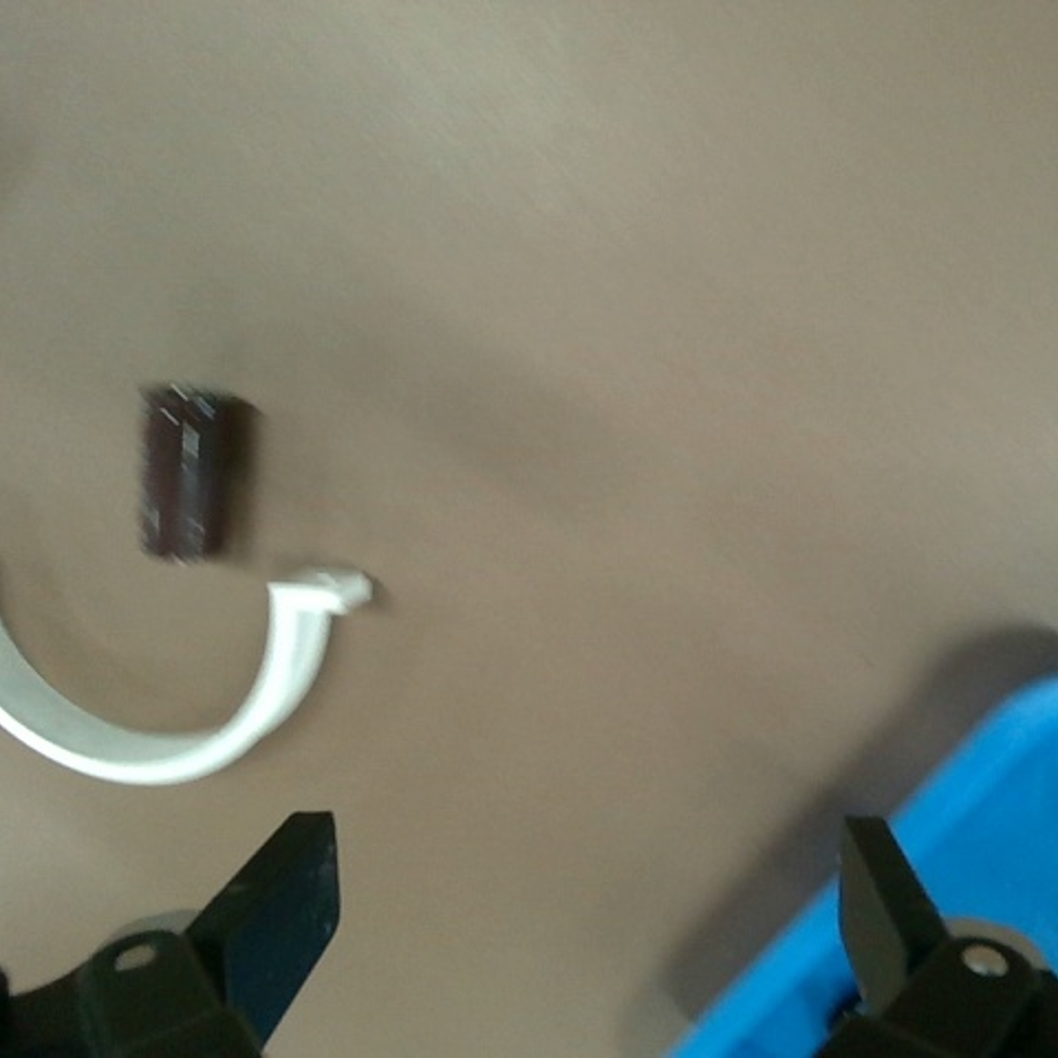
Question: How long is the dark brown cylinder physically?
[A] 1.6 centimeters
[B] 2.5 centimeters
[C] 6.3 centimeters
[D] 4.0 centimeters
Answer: C

